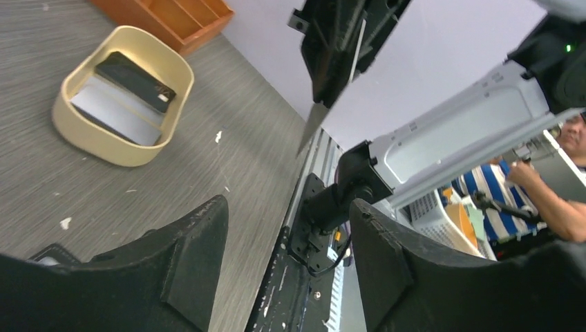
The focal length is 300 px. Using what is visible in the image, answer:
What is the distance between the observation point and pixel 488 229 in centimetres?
144.1

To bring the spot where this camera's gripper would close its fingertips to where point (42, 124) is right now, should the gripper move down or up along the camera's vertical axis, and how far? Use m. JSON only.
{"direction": "up", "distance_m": 0.057}

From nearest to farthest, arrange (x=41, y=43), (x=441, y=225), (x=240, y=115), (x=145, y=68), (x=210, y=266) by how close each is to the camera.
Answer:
(x=210, y=266), (x=41, y=43), (x=145, y=68), (x=240, y=115), (x=441, y=225)

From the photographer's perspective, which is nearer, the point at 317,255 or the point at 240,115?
the point at 317,255

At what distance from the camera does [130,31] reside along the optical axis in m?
0.361

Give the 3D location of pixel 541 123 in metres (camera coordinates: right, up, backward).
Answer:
(0.498, 0.089, -0.591)

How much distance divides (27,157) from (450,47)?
0.691 metres

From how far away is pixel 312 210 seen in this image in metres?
0.470

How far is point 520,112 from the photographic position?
328mm

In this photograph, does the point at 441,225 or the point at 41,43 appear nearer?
the point at 41,43

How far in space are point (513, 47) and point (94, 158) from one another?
2.396ft

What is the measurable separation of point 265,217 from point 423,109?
474 millimetres

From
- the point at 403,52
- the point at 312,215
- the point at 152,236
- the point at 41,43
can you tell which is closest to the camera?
the point at 152,236

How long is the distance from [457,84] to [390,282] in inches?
26.62

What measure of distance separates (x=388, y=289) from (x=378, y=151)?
1.087 ft

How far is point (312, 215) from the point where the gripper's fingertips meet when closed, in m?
0.327

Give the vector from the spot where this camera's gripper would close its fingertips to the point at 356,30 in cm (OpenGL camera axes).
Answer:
(4.4, 10.7, -4.4)

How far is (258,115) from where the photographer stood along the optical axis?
0.563 metres

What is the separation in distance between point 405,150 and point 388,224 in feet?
0.992

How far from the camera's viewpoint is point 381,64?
0.646 metres

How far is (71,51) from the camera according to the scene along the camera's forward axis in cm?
33.5

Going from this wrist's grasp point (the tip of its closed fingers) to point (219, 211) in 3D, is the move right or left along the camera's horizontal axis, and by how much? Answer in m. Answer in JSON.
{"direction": "left", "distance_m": 0.030}

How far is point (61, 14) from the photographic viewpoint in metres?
0.354

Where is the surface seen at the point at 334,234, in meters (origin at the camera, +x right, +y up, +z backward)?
(0.071, -0.115, -0.513)

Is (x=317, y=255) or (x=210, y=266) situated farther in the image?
(x=317, y=255)

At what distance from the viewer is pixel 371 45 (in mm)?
235

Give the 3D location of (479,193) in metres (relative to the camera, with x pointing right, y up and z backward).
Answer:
(0.823, -0.112, -1.308)
